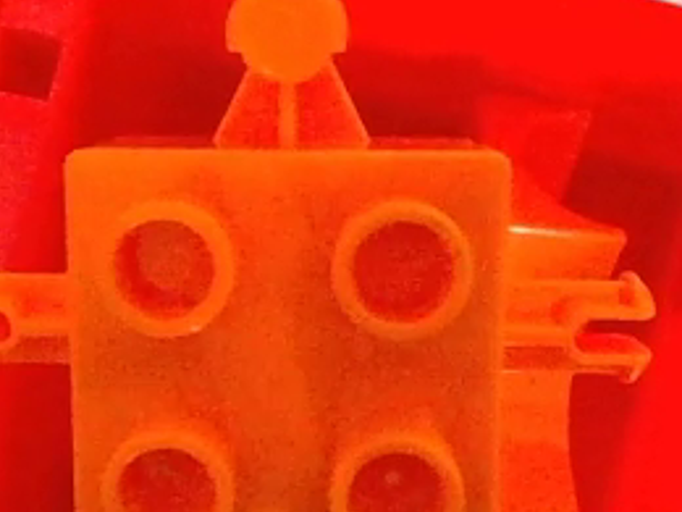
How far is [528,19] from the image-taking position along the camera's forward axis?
0.436 feet

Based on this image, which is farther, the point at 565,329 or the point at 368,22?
the point at 368,22

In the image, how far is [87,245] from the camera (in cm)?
7.3

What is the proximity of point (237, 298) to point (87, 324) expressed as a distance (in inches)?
0.44

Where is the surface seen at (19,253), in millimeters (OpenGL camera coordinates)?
(-34, 0, -108)

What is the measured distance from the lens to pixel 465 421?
77 mm

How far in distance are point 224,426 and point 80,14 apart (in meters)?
0.054

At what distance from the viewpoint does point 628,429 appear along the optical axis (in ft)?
0.598

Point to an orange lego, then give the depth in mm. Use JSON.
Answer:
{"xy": [284, 408], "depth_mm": 76}

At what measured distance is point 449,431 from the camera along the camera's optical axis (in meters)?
0.077

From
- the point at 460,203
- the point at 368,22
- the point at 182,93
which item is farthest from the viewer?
the point at 182,93

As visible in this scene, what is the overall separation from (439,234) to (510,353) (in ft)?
0.054

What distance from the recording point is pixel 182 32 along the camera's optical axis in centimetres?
15.9

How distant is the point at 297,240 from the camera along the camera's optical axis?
74mm

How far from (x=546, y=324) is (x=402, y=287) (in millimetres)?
16

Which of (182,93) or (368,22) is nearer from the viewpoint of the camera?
(368,22)

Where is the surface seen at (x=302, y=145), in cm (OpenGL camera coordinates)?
(-0.3, 0.9, -8.1)

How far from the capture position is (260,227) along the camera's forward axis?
0.243ft
